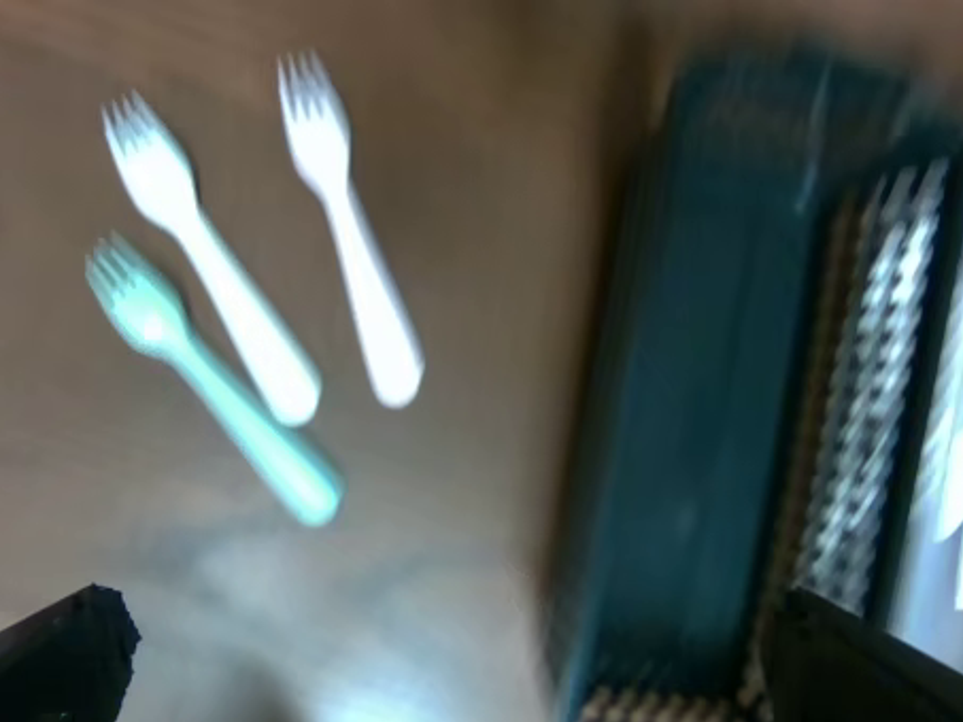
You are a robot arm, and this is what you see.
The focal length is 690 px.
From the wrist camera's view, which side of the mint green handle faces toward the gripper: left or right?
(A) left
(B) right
B

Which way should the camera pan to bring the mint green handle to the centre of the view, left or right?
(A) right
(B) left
B

